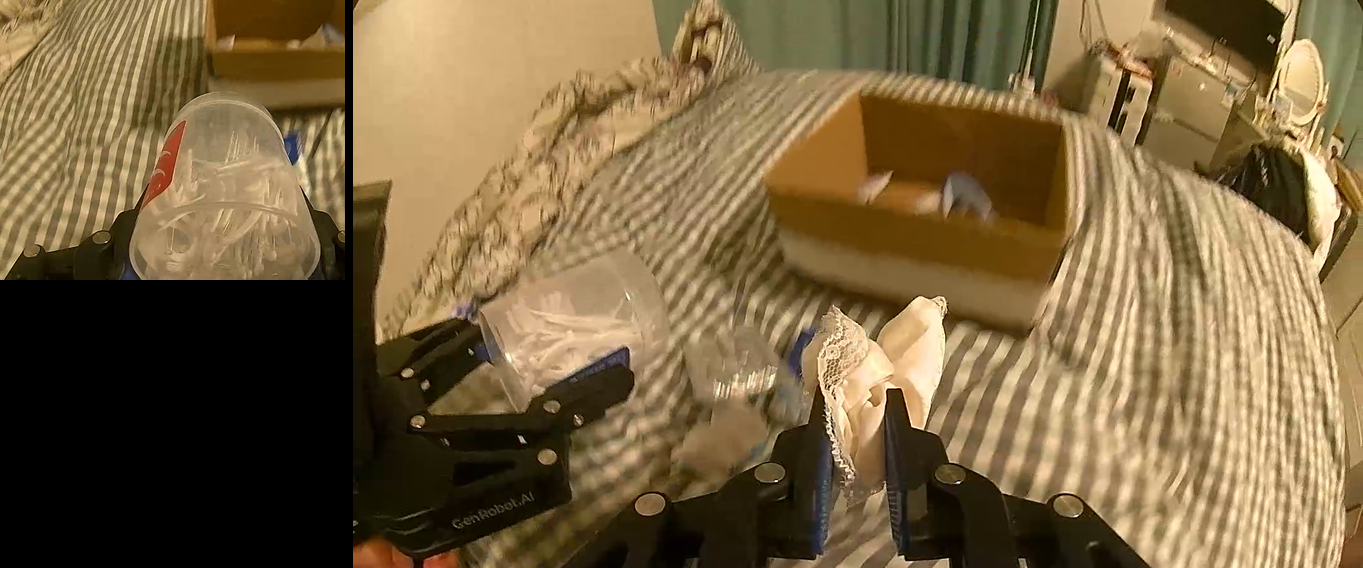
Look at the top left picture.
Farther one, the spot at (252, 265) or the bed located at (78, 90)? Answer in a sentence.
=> Of the two, the spot at (252, 265) and the bed located at (78, 90), the farther is the bed located at (78, 90).
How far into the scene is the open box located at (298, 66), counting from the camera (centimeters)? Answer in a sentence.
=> The open box located at (298, 66) sits 23.2cm from the camera.
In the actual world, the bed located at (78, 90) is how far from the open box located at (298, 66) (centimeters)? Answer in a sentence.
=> Going straight from the bed located at (78, 90) to the open box located at (298, 66) covers 31.6cm.
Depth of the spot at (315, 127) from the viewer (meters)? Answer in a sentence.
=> Measured from the camera, the spot at (315, 127) is 0.275m away.
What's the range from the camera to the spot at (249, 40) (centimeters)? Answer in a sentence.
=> Along the camera's viewing axis, the spot at (249, 40) is 39.4cm out.
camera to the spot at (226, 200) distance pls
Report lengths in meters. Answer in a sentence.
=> The distance between the lens and the spot at (226, 200) is 0.073m.
